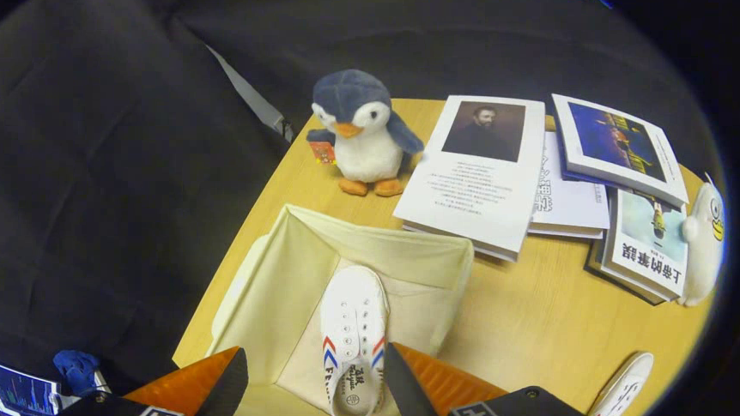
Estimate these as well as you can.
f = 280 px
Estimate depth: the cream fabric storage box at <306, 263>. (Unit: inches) 13.0 in.
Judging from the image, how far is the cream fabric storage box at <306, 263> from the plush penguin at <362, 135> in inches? 8.2 in.
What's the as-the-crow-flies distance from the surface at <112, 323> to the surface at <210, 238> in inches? 21.2 in.
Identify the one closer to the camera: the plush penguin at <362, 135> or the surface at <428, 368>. The surface at <428, 368>.
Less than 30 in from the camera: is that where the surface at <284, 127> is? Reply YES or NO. NO.
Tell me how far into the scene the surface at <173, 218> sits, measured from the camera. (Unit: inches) 30.9 in.
